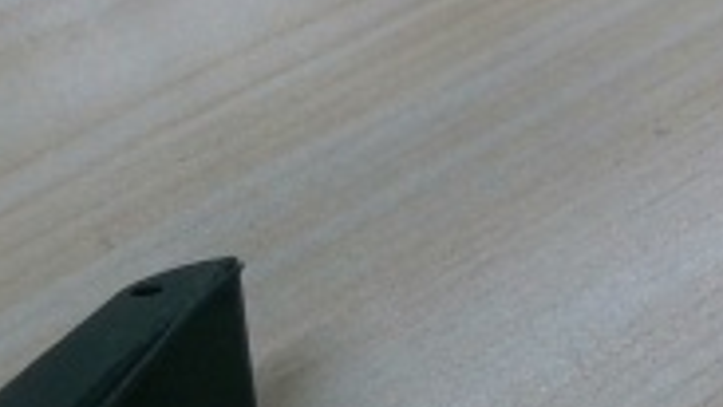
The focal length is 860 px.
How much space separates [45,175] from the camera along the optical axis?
129mm

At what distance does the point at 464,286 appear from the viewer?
10.9 centimetres

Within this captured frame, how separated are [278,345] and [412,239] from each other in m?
0.022

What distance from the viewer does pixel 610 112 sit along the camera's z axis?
0.119 m

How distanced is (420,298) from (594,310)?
0.072 ft

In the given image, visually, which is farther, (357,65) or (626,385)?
(357,65)

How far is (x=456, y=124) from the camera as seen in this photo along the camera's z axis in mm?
122

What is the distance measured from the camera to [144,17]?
0.142 meters

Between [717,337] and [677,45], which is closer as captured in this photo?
[717,337]

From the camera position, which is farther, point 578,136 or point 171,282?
point 578,136

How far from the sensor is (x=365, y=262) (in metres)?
0.113

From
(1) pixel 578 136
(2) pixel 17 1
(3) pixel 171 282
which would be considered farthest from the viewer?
(2) pixel 17 1

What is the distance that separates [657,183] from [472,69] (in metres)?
0.033

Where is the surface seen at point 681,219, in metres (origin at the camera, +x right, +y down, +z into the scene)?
(0.042, 0.002, 0.108)

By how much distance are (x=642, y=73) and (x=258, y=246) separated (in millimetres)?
60

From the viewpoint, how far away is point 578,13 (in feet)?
0.424

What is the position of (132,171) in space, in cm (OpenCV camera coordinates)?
(-3.0, -0.4, 12.7)

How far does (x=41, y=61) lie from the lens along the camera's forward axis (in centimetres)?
14.0

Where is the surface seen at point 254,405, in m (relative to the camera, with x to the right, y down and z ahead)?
(-0.012, 0.023, 0.103)

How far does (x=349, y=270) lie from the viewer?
0.113 metres

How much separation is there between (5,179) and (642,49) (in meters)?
0.092

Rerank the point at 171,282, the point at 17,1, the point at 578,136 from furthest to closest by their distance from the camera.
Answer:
1. the point at 17,1
2. the point at 578,136
3. the point at 171,282
